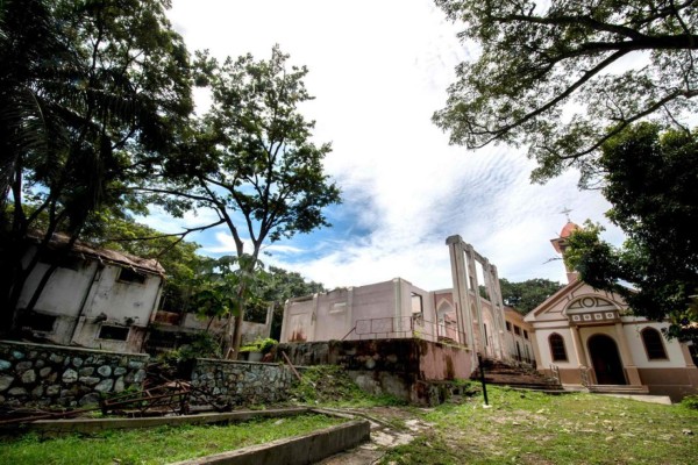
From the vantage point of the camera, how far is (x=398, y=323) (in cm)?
1639

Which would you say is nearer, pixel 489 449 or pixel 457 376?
pixel 489 449

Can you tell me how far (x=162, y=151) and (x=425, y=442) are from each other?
11.8 m

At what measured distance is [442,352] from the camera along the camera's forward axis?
11789 millimetres

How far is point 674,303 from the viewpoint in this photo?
34.6 ft

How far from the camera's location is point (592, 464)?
399 centimetres

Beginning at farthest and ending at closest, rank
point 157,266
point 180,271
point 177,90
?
point 180,271, point 157,266, point 177,90

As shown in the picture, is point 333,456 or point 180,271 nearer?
point 333,456

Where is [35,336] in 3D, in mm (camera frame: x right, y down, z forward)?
(-12981, 4311, 12000)

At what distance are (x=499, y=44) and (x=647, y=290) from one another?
11808 mm

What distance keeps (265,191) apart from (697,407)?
60.5 feet

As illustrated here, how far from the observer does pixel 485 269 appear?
20672 millimetres

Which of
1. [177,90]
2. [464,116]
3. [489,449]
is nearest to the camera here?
[489,449]

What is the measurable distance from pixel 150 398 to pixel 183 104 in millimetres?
10368

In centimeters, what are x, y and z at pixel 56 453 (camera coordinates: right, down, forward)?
(-306, 232, 303)

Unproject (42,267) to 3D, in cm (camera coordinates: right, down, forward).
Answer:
(-1463, 169, 1384)

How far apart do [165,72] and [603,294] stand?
2799 centimetres

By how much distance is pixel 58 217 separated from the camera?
9883 mm

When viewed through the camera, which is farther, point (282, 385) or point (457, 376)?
point (457, 376)

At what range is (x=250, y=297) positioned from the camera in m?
11.4

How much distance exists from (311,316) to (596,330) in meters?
19.6

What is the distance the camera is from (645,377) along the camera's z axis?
58.0 feet

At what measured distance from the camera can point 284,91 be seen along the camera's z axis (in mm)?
14406
